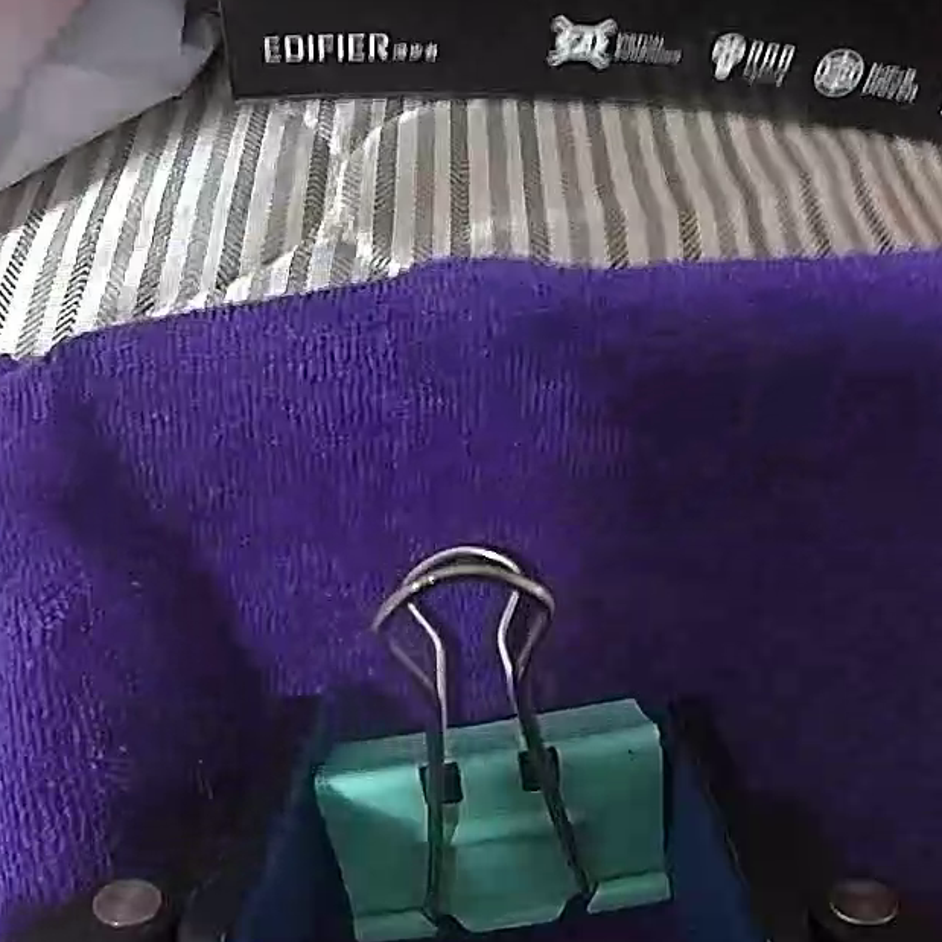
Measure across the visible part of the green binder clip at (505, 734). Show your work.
Physical size ≈ 3.9 cm
Endpoints: (320, 764), (646, 712)
Apparent size = √((646 - 320)² + (764 - 712)²) = 330 px
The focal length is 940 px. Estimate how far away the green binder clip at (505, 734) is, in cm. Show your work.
Depth = focal length × physical size / apparent size = 940 × 3.9 / 330 = 11.1 cm
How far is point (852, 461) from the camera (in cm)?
14.8
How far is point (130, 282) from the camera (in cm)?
17.7
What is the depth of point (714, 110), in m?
0.210
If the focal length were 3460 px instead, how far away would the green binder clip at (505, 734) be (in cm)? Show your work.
Depth = focal length × physical size / apparent size = 3460 × 3.9 / 330 = 40.9 cm
